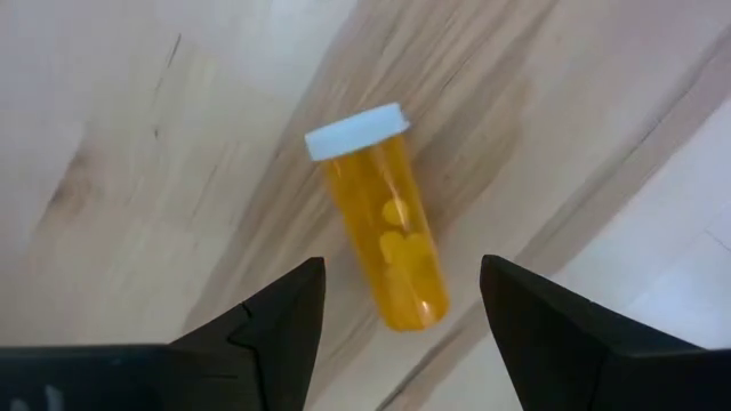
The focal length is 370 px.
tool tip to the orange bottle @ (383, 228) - 0.6 in
